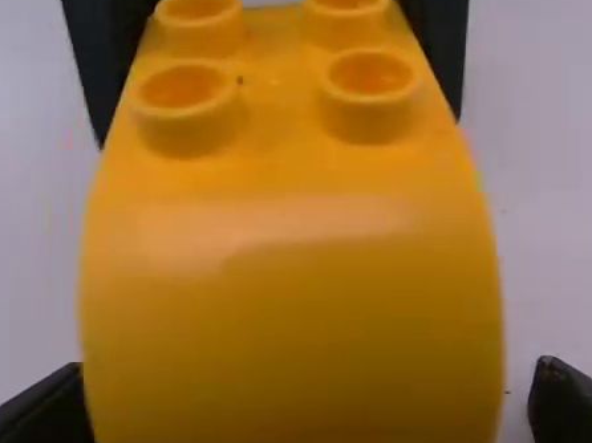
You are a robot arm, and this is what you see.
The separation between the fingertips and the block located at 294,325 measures 5.9 cm.
